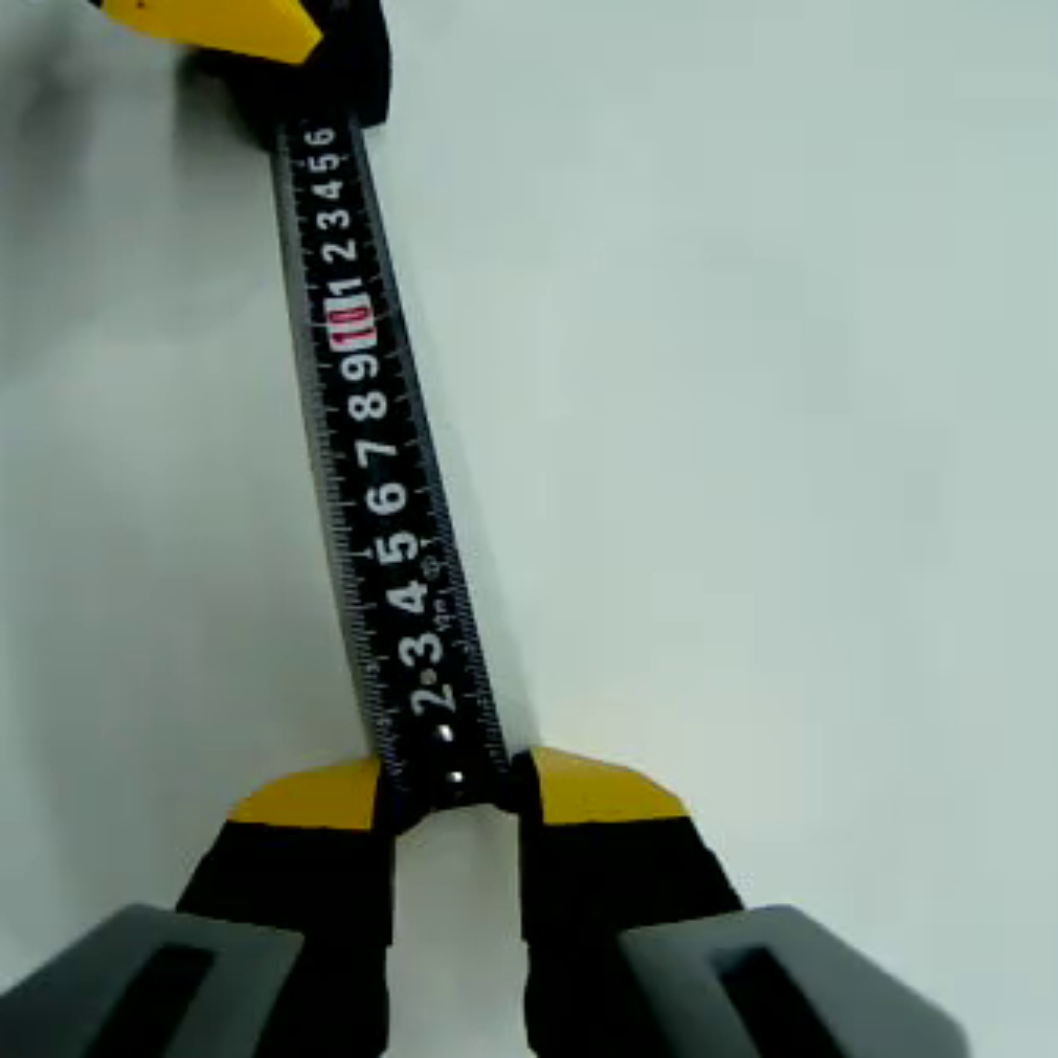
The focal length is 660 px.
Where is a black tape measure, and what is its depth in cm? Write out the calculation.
Pixel: (394, 547)
Edges: (318, 474), (431, 447)
Apparent size = √((431 - 318)² + (474 - 447)²) = 116 px
True size ≈ 2.3 cm
Depth = focal length × true size / apparent size = 660 × 2.3 / 116 = 13.1 cm
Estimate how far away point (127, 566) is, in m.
0.14
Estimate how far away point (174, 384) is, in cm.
15.2
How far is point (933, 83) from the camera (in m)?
0.18
